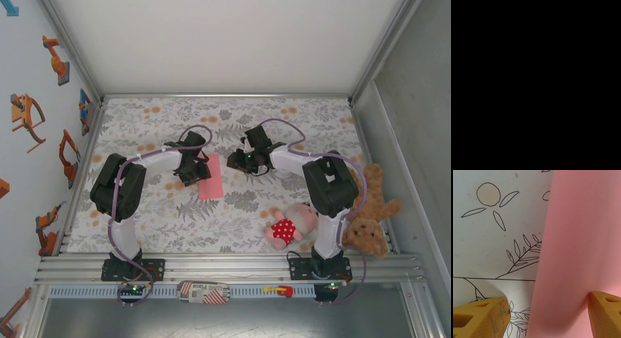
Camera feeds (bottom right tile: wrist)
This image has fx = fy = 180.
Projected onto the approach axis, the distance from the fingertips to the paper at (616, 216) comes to 0.010 metres.
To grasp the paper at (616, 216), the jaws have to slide right.
